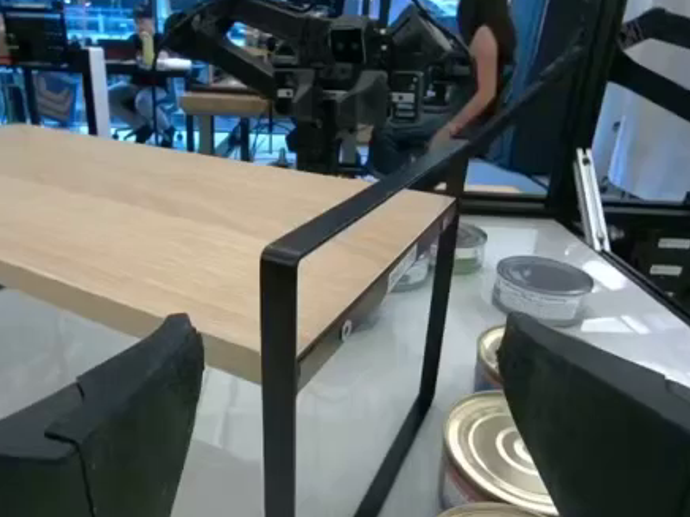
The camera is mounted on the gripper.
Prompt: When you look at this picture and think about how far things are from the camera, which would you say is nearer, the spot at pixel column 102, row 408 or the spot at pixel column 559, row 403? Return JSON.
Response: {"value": "spot at pixel column 102, row 408"}

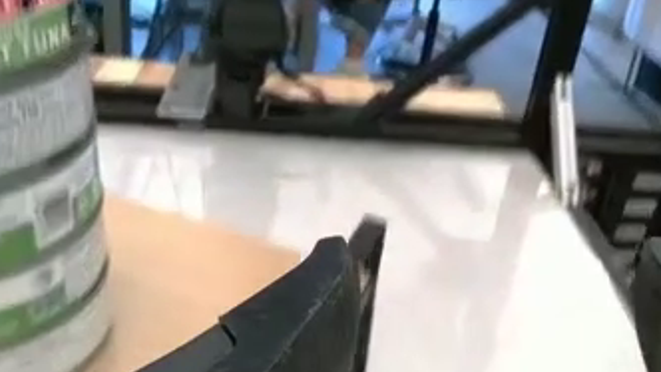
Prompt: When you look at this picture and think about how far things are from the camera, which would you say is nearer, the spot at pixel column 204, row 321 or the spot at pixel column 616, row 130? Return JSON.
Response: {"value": "spot at pixel column 204, row 321"}

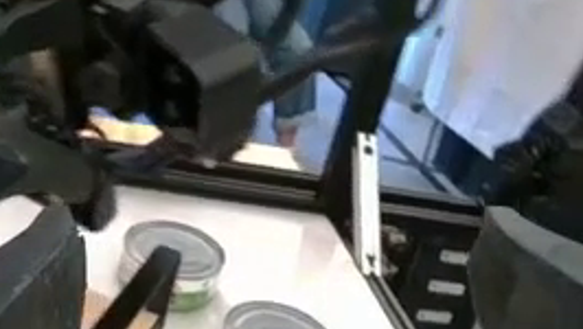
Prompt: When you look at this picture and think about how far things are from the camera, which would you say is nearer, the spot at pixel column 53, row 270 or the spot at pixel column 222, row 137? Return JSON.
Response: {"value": "spot at pixel column 53, row 270"}

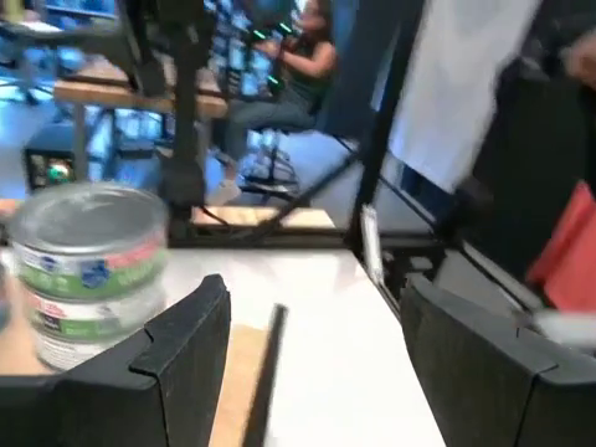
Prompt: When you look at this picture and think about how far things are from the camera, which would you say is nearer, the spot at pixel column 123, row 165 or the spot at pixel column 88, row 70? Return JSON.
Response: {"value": "spot at pixel column 88, row 70"}

